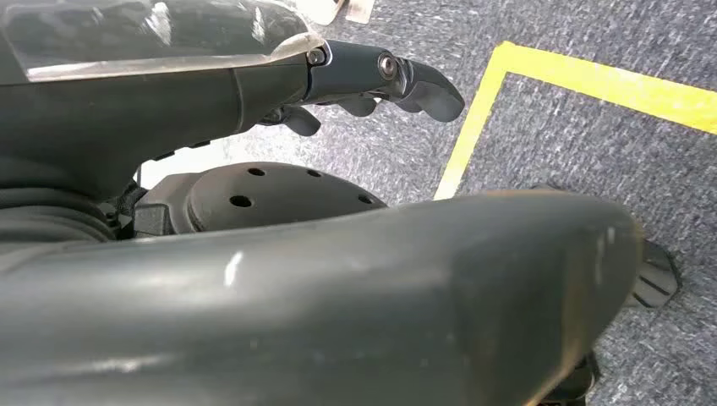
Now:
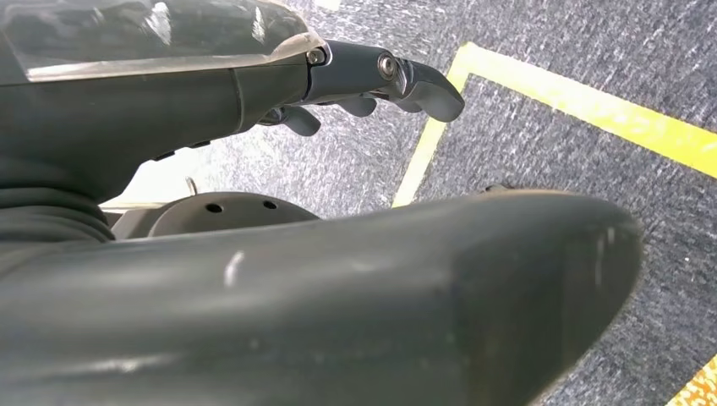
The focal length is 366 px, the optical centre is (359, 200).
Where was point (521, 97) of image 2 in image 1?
[564, 92]
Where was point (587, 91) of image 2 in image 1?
[639, 79]
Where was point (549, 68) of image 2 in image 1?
[594, 59]
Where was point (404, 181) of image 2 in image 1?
[440, 187]
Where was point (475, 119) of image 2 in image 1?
[514, 119]
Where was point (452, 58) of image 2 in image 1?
[488, 59]
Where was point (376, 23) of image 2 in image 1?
[407, 31]
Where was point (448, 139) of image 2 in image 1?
[486, 142]
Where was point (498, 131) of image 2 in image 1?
[540, 129]
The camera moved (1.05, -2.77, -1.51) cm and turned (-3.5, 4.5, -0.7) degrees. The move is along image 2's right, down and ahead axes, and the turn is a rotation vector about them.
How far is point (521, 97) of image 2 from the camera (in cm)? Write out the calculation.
Match in image 1: (564, 92)
Lens distortion: small
Without the rotation = (564, 92) rotated by (3.5, -4.5, 0.7) degrees = (533, 74)
Shift in y = 74 - 97 = -23 px
Pixels from centre = 74 - 200 = -126 px
Depth = (focal length * move down - pixels from centre * move ahead) / shift = (366 * (-2.77) - (-126) * (-1.51)) / (-23) = (-1013.82 - 190.26) / (-23) = -1204.08 / (-23) = 52.4 cm
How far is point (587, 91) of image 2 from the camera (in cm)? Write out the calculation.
Match in image 1: (639, 79)
Lens distortion: small
Without the rotation = (639, 79) rotated by (3.5, -4.5, 0.7) degrees = (603, 64)
Shift in y = 64 - 91 = -27 px
Pixels from centre = 64 - 200 = -136 px
Depth = (focal length * move down - pixels from centre * move ahead) / shift = (366 * (-2.77) - (-136) * (-1.51)) / (-27) = (-1013.82 - 205.36) / (-27) = -1219.18 / (-27) = 45.2 cm
